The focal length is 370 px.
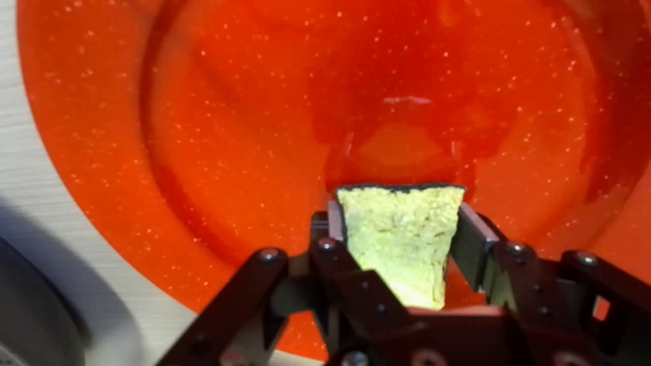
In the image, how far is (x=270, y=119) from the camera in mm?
155

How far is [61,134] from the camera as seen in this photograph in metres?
0.151

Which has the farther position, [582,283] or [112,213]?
[112,213]

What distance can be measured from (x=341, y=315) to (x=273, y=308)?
2.3cm

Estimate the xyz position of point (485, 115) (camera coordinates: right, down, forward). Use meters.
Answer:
(0.062, -0.027, 0.145)

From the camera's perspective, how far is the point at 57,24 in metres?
0.127

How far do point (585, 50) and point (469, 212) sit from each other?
6.9 cm

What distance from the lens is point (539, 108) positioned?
0.462 ft

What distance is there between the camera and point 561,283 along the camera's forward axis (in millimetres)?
116

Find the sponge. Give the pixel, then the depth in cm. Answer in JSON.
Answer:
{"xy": [399, 248], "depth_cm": 15.1}

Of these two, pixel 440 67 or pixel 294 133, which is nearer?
pixel 440 67

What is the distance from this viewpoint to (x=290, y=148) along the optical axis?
16.2 cm

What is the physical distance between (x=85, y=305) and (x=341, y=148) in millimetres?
233

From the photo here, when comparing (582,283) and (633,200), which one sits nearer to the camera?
(582,283)

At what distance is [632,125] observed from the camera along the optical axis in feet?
0.439

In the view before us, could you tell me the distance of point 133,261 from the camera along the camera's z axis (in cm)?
18.8

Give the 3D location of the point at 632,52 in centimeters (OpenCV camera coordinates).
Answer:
(10.0, -4.3, 12.1)

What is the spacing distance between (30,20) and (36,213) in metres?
0.131
